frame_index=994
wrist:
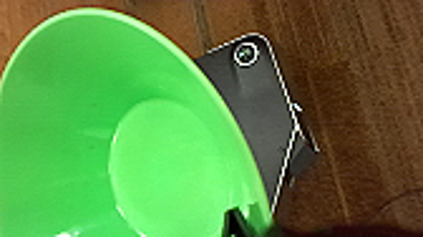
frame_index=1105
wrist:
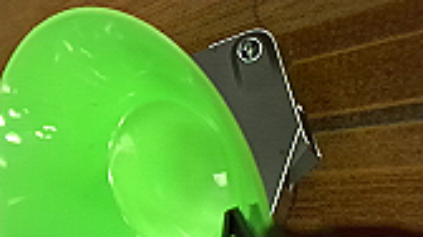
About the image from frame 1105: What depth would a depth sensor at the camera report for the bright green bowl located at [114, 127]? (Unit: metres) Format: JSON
{"result_m": 0.183}
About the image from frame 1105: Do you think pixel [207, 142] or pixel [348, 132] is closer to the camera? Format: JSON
{"result": "pixel [207, 142]"}
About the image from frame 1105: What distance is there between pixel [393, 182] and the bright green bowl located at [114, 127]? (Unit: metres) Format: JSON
{"result_m": 0.731}
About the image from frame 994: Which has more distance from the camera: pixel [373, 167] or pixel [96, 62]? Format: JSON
{"result": "pixel [373, 167]"}
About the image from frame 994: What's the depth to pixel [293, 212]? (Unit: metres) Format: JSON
{"result_m": 0.734}
